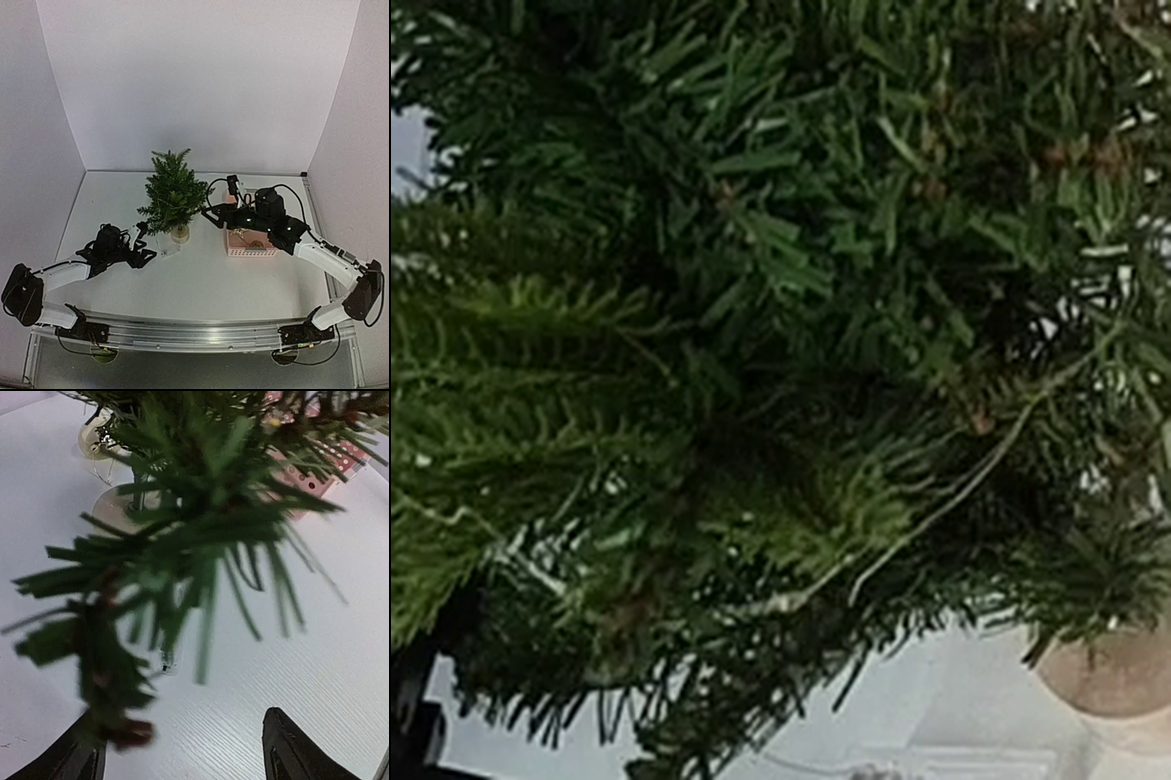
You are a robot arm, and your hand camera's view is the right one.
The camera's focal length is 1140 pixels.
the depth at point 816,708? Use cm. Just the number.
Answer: 47.0
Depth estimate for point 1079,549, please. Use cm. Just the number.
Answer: 23.2
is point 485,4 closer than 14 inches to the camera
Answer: yes
